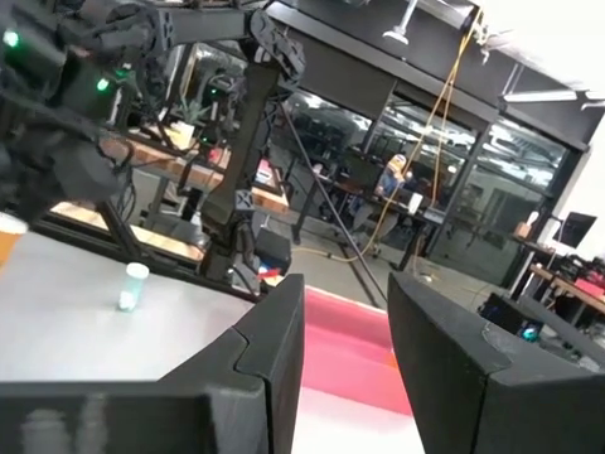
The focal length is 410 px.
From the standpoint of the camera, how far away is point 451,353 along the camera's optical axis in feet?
0.23

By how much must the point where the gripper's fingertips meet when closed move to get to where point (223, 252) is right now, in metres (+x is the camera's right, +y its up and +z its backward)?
(-0.151, -0.026, -0.613)

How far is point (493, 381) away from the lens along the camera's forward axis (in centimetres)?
6.0

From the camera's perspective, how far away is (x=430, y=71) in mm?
3693

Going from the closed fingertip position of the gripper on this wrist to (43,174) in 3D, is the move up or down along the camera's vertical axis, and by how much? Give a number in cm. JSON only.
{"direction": "up", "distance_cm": 6.9}

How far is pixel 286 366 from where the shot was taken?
0.07 metres

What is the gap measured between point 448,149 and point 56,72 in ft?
12.93

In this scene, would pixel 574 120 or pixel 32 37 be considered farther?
pixel 574 120

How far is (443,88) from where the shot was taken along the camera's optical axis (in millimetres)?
3742

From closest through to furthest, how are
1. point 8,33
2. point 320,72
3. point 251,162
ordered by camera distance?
point 8,33
point 251,162
point 320,72

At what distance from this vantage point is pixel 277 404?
6.7 centimetres

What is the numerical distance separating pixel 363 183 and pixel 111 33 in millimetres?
3490

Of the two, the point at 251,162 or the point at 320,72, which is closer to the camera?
the point at 251,162

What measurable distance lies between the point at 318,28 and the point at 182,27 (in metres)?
3.27

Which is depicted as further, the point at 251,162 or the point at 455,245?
the point at 455,245

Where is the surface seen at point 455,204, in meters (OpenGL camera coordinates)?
(1.531, 0.221, -4.047)

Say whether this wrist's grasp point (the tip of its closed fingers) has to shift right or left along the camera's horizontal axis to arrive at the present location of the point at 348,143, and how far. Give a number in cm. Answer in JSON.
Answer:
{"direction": "right", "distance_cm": 40.2}

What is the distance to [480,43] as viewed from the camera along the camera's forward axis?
3736mm

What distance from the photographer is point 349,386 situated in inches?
22.32

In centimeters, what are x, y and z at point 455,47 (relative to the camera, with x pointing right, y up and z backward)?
(141.5, 166.0, -372.8)

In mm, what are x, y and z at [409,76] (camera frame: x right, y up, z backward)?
(955, 1349, -3640)

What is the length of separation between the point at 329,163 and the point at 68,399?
3727 mm

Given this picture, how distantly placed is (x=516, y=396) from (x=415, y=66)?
4.00m

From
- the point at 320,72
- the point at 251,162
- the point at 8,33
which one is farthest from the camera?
the point at 320,72

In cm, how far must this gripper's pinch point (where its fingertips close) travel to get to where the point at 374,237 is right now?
388.7

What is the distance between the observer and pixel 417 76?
3.65 m

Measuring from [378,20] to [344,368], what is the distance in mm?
3584
